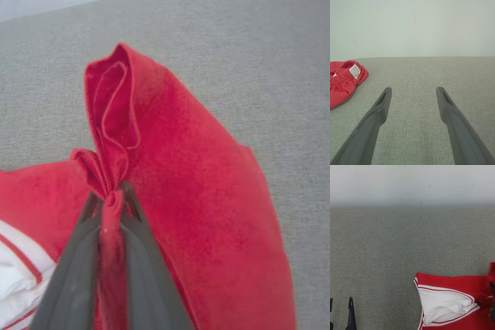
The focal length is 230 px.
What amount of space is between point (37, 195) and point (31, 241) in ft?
0.12

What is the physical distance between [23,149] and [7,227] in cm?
7.6

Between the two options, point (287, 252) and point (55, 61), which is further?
point (55, 61)

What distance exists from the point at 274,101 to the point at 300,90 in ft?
0.09

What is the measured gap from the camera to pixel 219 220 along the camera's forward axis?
160 mm

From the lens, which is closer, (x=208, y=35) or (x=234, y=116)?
(x=234, y=116)

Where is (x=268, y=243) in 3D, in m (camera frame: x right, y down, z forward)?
(0.067, 0.052, 0.159)

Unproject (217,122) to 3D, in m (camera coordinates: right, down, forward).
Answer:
(0.041, -0.035, 0.200)

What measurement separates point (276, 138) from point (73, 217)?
170mm

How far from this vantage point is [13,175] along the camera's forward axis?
6.68 inches

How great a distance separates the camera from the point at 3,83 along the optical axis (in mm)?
226

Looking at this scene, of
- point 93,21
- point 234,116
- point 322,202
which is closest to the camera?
point 322,202

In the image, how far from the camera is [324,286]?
0.16 metres

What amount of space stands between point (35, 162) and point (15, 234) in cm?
6.6

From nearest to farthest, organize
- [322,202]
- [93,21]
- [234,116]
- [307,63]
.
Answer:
[322,202] → [234,116] → [307,63] → [93,21]

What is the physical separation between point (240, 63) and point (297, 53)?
5.6cm

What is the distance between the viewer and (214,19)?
27.7cm

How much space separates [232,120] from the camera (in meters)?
0.21

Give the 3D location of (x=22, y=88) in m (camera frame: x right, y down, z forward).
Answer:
(-0.151, -0.083, 0.222)

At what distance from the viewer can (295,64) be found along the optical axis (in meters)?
0.24

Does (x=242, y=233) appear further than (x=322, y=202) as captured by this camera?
No

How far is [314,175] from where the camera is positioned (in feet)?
0.62

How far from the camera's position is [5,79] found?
22.9cm
